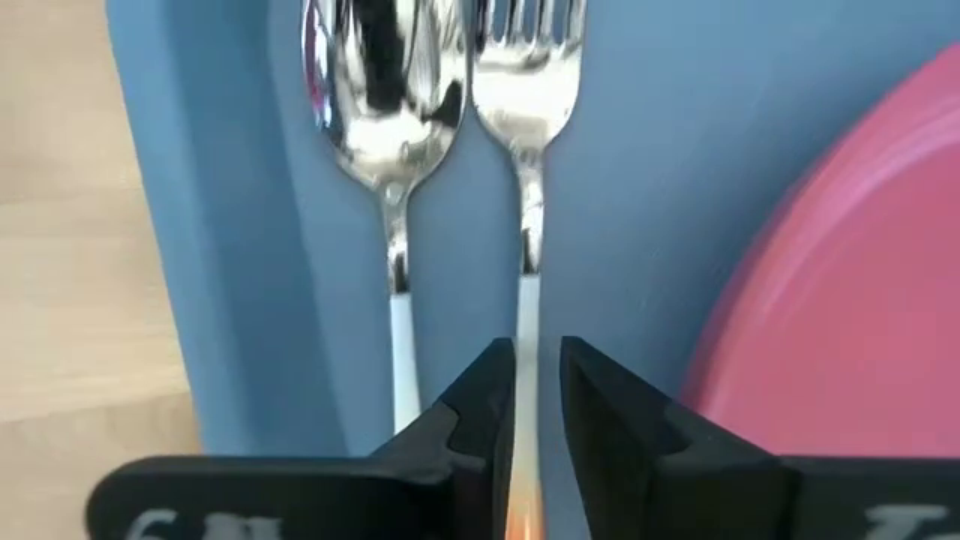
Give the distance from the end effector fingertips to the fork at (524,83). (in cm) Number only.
6.2
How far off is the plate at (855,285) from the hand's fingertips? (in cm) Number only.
8.6
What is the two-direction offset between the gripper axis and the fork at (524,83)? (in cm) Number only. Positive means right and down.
-0.1, -5.9
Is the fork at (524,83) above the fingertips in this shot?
yes
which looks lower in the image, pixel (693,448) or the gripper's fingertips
pixel (693,448)
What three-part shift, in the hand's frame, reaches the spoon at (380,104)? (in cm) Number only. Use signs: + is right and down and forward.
-3.2, -5.4, +1.1
